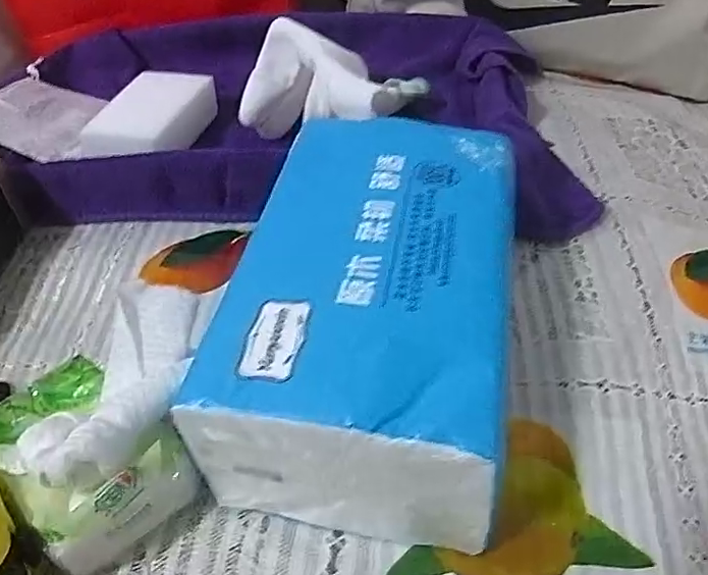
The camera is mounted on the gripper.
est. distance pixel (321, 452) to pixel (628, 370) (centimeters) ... 14
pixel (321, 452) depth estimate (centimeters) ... 16
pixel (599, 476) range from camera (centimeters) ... 20
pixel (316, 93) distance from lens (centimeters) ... 28
